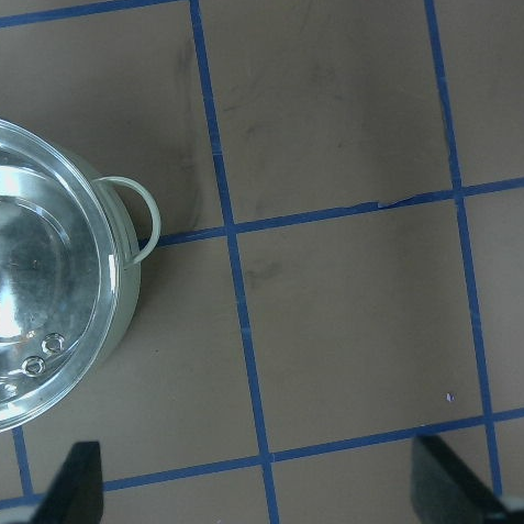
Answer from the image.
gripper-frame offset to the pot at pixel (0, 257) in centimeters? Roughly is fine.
left 19; up 4; forward 28
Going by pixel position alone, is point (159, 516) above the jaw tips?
no
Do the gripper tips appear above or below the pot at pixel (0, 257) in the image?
below
